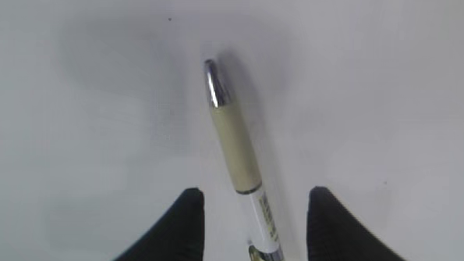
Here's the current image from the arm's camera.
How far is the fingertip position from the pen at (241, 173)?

The gap is 3.2cm.

